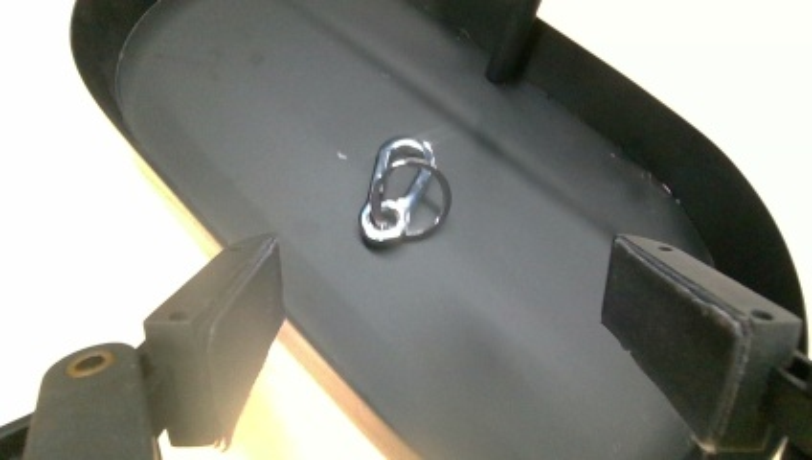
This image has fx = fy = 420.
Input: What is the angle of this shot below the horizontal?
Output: 65 deg
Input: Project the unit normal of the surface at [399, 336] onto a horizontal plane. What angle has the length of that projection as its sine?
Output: 1 deg
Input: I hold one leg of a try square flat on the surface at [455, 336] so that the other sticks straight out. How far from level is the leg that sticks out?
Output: 90 deg
